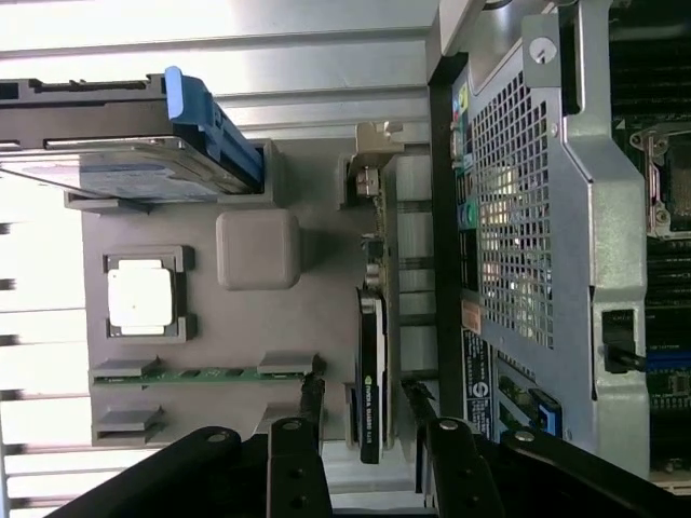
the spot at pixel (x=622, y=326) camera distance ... 13.1 centimetres
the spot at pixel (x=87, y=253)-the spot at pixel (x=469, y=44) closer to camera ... the spot at pixel (x=469, y=44)
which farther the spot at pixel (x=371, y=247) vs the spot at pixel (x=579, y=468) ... the spot at pixel (x=371, y=247)
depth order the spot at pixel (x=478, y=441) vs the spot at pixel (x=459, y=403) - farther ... the spot at pixel (x=459, y=403)
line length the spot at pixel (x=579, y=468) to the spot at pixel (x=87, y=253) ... 31.3 centimetres
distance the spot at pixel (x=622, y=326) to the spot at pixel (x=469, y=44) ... 17.3 centimetres
